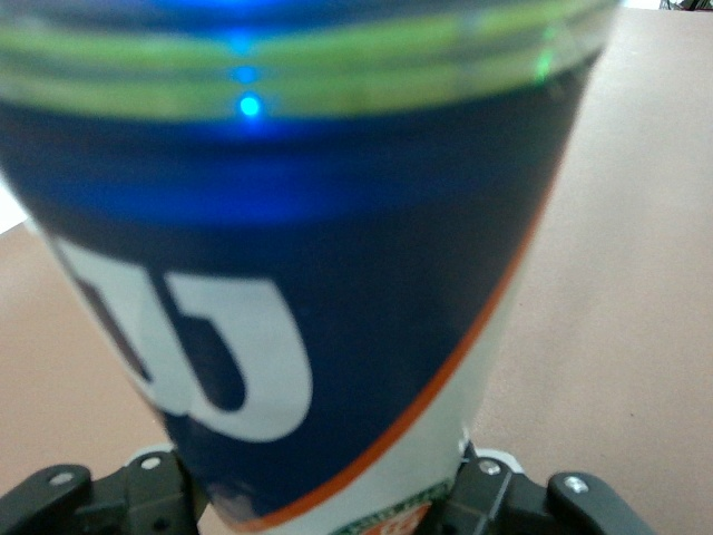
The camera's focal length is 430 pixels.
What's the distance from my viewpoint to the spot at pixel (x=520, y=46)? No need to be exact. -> 6 inches.
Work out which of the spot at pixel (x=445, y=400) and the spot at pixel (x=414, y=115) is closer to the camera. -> The spot at pixel (x=414, y=115).
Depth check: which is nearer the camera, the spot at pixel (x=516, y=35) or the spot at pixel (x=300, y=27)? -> The spot at pixel (x=300, y=27).
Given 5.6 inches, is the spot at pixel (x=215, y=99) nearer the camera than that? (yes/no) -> Yes.
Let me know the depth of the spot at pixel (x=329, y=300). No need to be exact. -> 2 inches.
